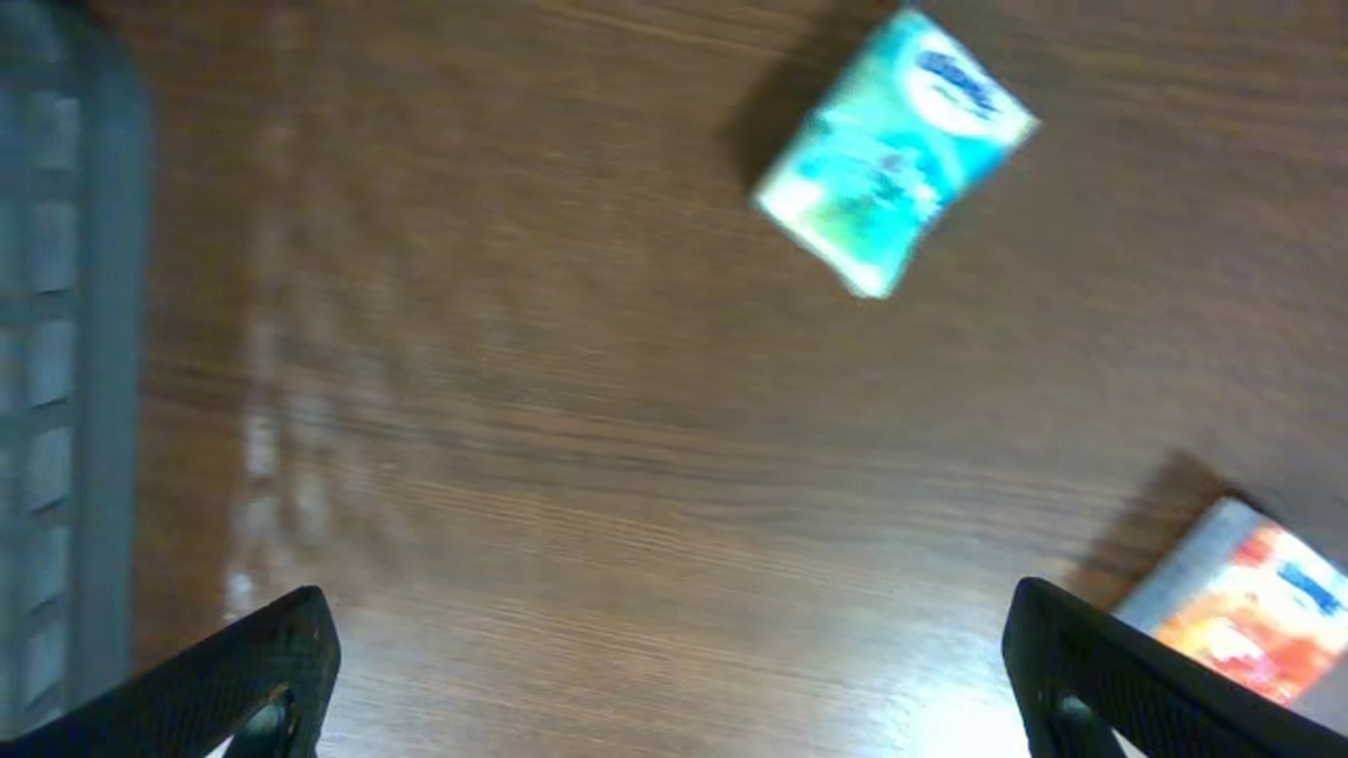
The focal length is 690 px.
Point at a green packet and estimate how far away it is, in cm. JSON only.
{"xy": [896, 152], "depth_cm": 21.0}
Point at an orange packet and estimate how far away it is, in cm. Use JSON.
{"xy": [1243, 613], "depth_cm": 23.5}
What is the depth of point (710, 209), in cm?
24.6
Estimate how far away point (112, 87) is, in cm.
23.1
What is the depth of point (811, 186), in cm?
21.5
